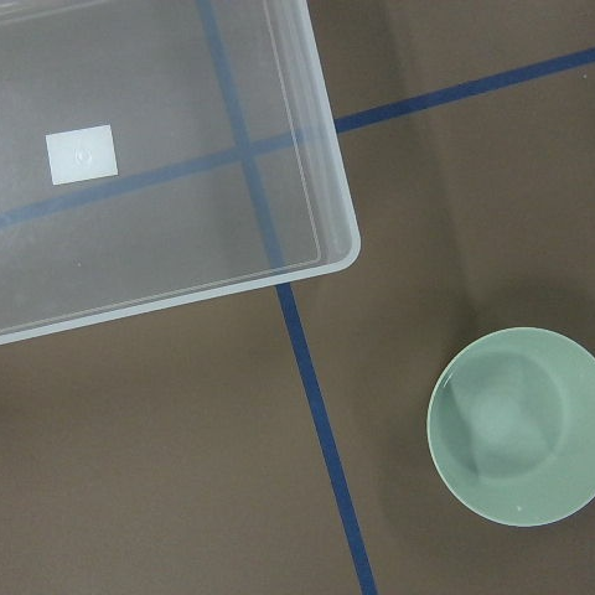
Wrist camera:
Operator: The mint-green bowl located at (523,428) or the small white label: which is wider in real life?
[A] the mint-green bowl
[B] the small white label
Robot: [A]
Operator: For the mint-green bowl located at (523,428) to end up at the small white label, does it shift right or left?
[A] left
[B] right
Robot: [A]
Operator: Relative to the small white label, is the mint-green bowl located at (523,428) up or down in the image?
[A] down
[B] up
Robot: [A]
